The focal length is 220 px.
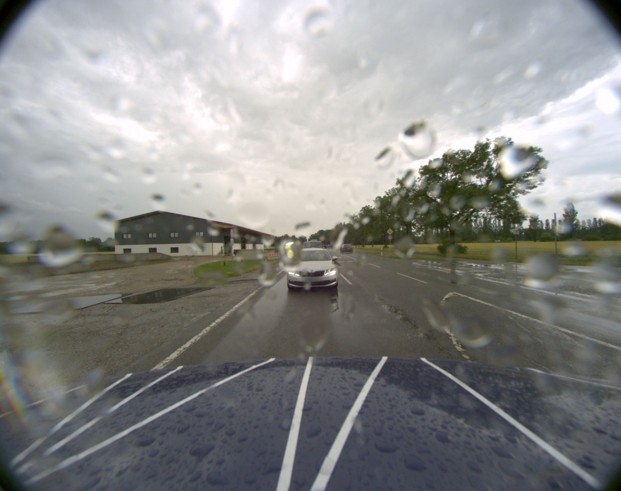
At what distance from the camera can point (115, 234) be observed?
49.7m

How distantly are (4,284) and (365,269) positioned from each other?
25.4 meters

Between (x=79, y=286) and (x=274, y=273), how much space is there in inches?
498

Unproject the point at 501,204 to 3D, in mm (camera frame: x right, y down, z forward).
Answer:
(20131, -4632, 23092)

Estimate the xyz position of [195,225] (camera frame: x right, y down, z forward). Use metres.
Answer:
(-26.46, -5.22, 49.73)

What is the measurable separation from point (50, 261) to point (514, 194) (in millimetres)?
64626

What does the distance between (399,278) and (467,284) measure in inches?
100

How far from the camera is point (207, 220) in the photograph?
4983cm

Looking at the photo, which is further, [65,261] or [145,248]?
[145,248]

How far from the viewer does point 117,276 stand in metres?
18.1

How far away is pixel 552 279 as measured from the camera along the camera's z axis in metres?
9.47

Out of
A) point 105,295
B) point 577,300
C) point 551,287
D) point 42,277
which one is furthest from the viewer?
point 42,277

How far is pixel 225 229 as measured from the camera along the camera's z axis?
189 ft

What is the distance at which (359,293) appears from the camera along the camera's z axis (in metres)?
7.30

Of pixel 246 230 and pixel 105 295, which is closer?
pixel 105 295

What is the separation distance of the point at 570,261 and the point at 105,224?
7413cm

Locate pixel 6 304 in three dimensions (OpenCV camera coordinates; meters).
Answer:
(-13.50, 2.48, 9.65)

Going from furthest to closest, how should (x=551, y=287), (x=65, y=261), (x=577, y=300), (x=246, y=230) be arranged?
(x=246, y=230) → (x=65, y=261) → (x=551, y=287) → (x=577, y=300)

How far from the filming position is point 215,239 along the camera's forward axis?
51.7 meters

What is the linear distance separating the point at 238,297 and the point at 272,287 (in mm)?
1669

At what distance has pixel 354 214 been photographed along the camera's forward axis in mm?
54558

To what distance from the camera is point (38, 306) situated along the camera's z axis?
29.0ft
